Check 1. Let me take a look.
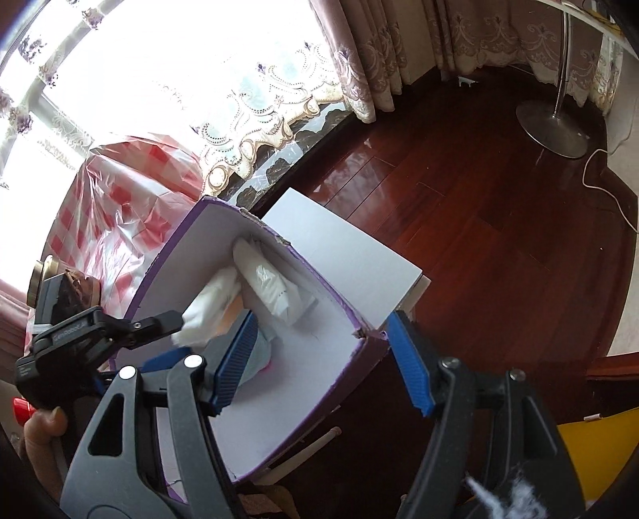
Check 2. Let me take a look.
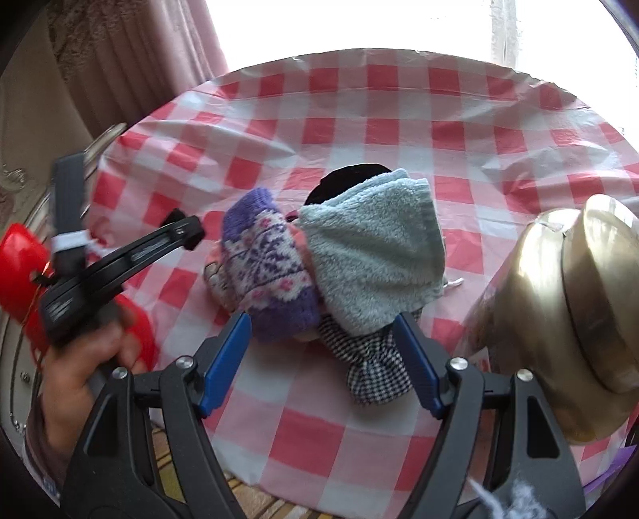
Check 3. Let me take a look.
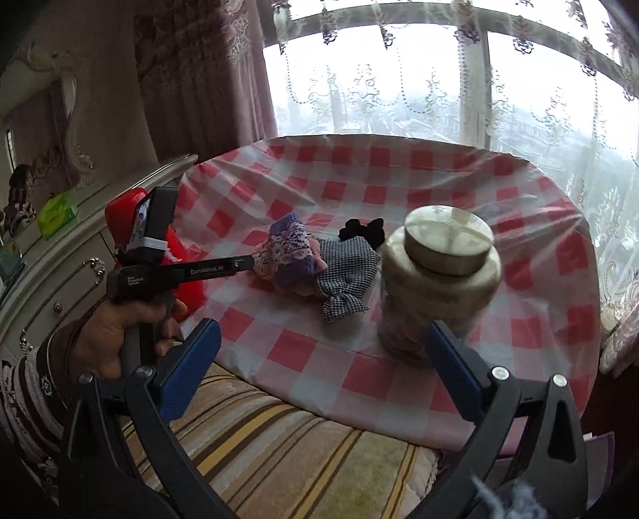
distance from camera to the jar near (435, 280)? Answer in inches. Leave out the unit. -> 8.0
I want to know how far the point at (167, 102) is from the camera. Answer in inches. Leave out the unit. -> 24.4
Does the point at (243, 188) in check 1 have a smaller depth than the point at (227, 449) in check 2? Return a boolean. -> false
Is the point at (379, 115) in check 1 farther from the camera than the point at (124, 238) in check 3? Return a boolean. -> true
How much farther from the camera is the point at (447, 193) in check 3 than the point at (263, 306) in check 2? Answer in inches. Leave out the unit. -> 14.0
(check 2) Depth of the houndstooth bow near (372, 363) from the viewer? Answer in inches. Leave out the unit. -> 6.4
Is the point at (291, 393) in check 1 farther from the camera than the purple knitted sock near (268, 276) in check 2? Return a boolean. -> true
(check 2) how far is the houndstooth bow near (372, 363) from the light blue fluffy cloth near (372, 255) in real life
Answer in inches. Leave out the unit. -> 3.1
